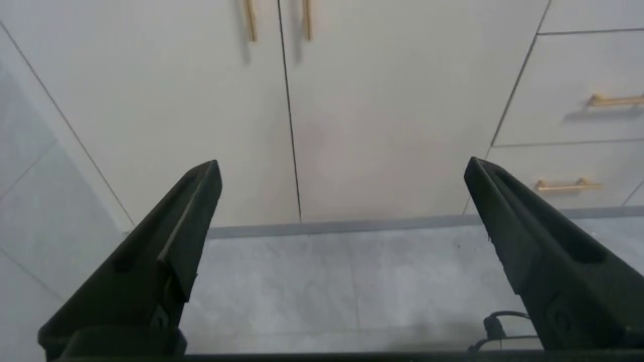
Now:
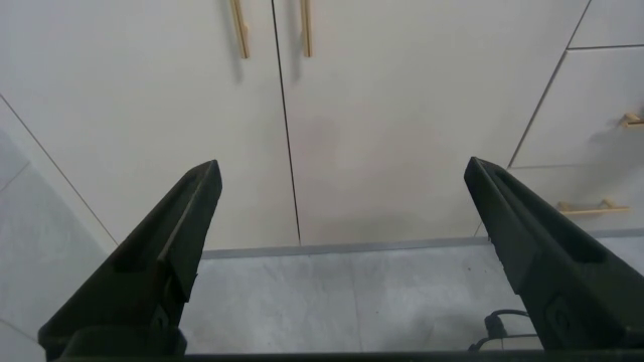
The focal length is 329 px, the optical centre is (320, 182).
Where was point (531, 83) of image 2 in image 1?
[507, 66]
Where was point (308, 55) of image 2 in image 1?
[309, 39]
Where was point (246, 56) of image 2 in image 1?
[253, 39]
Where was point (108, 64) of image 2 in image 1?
[132, 47]
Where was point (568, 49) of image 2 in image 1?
[538, 35]
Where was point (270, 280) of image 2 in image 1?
[272, 257]
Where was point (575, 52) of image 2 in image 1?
[545, 37]
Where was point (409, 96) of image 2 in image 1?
[398, 77]
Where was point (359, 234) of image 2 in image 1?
[356, 212]
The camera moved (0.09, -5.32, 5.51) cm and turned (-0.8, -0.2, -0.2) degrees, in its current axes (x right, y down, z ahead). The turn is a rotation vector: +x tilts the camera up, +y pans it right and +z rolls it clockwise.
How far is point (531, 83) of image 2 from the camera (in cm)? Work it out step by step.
Same point in image 1: (507, 66)
Lens distortion: small
Corrected for the turn = (507, 66) rotated by (0.8, 0.2, 0.2) degrees = (510, 61)
Disparity in y = 61 - 83 = -22 px
Pixels from centre = 61 - 182 = -121 px
Depth = (focal length * move down - pixels from centre * move ahead) / disparity = (329 * (-5.32) - (-121) * 5.51) / (-22) = (-1750.28 - (-666.71)) / (-22) = -1083.57 / (-22) = 49.3 cm
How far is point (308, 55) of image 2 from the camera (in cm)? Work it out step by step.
Same point in image 1: (309, 39)
Lens distortion: small
Corrected for the turn = (309, 39) rotated by (0.8, 0.2, 0.2) degrees = (311, 33)
Disparity in y = 33 - 55 = -22 px
Pixels from centre = 33 - 182 = -149 px
Depth = (focal length * move down - pixels from centre * move ahead) / disparity = (329 * (-5.32) - (-149) * 5.51) / (-22) = (-1750.28 - (-820.99)) / (-22) = -929.29 / (-22) = 42.2 cm
